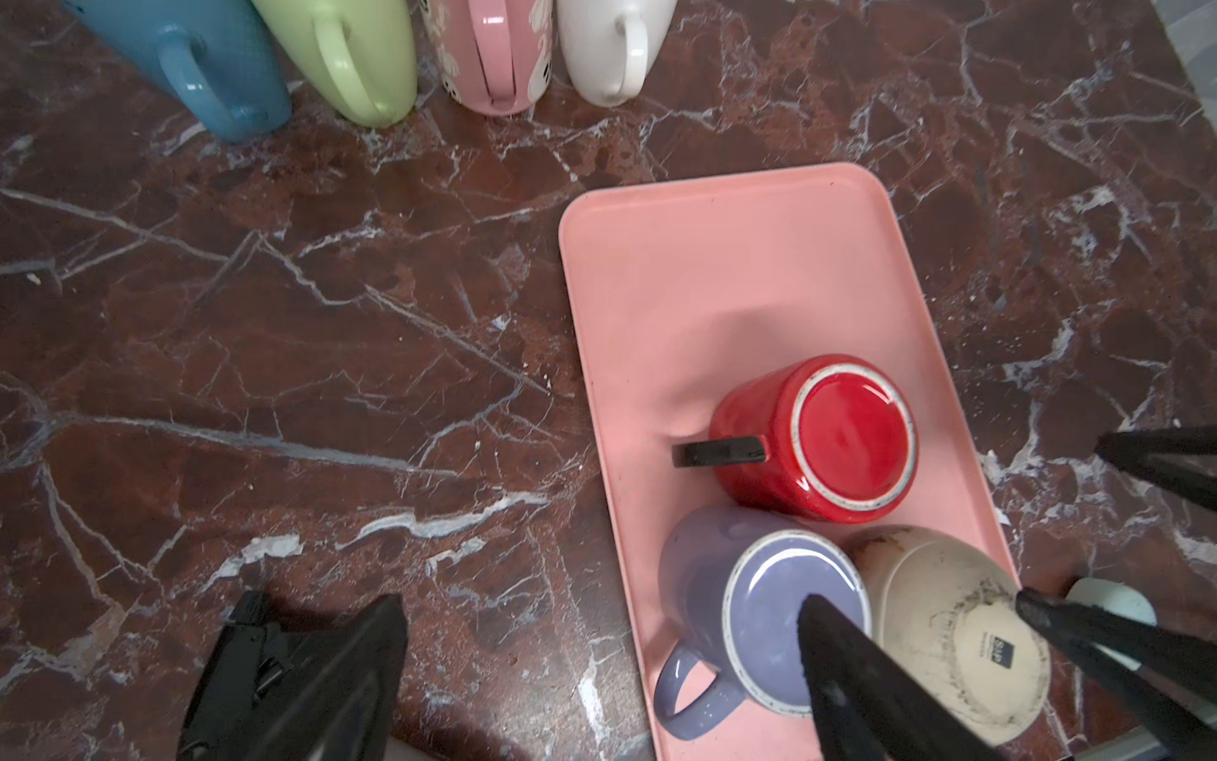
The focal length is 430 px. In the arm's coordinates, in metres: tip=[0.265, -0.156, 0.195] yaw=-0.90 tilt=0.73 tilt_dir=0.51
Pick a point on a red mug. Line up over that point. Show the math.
Red mug: pixel (809, 450)
Where the gripper would land: (559, 541)
Gap right in the picture ~ 0.121 m
Gap up in the picture ~ 0.046 m
Picture right, in the arm's axes = (cos(yaw), sin(yaw)) = (cos(-0.90), sin(-0.90)) = (0.622, -0.783)
Picture up, in the arm's axes = (-sin(yaw), cos(yaw)) = (0.783, 0.622)
Move = gap right * picture right + gap up * picture up = 0.121 * (0.622, -0.783) + 0.046 * (0.783, 0.622) = (0.111, -0.066) m
Target = tip + move = (0.265, -0.156) + (0.111, -0.066) = (0.376, -0.222) m
Length of the move = sqrt(0.111**2 + (-0.066)**2) = 0.129 m
Lined up before the move (within 0.02 m)? 0.129 >= 0.02, so no
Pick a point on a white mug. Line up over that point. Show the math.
White mug: pixel (610, 33)
Where the gripper would land: (559, 541)
Gap right in the picture ~ 0.022 m
Gap up in the picture ~ 0.288 m
Picture right, in the arm's axes = (cos(yaw), sin(yaw)) = (cos(-0.90), sin(-0.90)) = (0.622, -0.783)
Picture up, in the arm's axes = (-sin(yaw), cos(yaw)) = (0.783, 0.622)
Move = gap right * picture right + gap up * picture up = 0.022 * (0.622, -0.783) + 0.288 * (0.783, 0.622) = (0.239, 0.162) m
Target = tip + move = (0.265, -0.156) + (0.239, 0.162) = (0.504, 0.006) m
Length of the move = sqrt(0.239**2 + 0.162**2) = 0.289 m
Lined up before the move (within 0.02 m)? 0.289 >= 0.02, so no
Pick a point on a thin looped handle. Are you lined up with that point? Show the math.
Thin looped handle: pixel (712, 706)
Where the gripper would land: (559, 541)
Gap right in the picture ~ 0.069 m
Gap up in the picture ~ -0.065 m
Picture right, in the arm's axes = (cos(yaw), sin(yaw)) = (cos(-0.90), sin(-0.90)) = (0.622, -0.783)
Picture up, in the arm's axes = (-sin(yaw), cos(yaw)) = (0.783, 0.622)
Move = gap right * picture right + gap up * picture up = 0.069 * (0.622, -0.783) + (-0.065) * (0.783, 0.622) = (-0.008, -0.094) m
Target = tip + move = (0.265, -0.156) + (-0.008, -0.094) = (0.257, -0.250) m
Length of the move = sqrt((-0.008)**2 + (-0.094)**2) = 0.094 m
Lined up (within 0.02 m)? 0.094 >= 0.02, so no
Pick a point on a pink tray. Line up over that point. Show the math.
Pink tray: pixel (733, 276)
Where the gripper would land: (559, 541)
Gap right in the picture ~ 0.126 m
Gap up in the picture ~ 0.175 m
Picture right, in the arm's axes = (cos(yaw), sin(yaw)) = (cos(-0.90), sin(-0.90)) = (0.622, -0.783)
Picture up, in the arm's axes = (-sin(yaw), cos(yaw)) = (0.783, 0.622)
Move = gap right * picture right + gap up * picture up = 0.126 * (0.622, -0.783) + 0.175 * (0.783, 0.622) = (0.215, 0.010) m
Target = tip + move = (0.265, -0.156) + (0.215, 0.010) = (0.480, -0.146) m
Length of the move = sqrt(0.215**2 + 0.010**2) = 0.215 m
Lined up before the move (within 0.02 m)? 0.215 >= 0.02, so no
